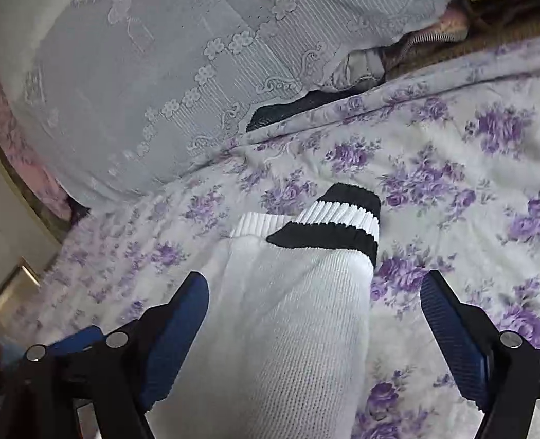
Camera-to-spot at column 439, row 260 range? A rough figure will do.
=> 18 cm
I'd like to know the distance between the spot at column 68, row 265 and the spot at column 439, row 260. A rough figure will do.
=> 100 cm
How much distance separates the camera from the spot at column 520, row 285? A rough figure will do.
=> 13 cm
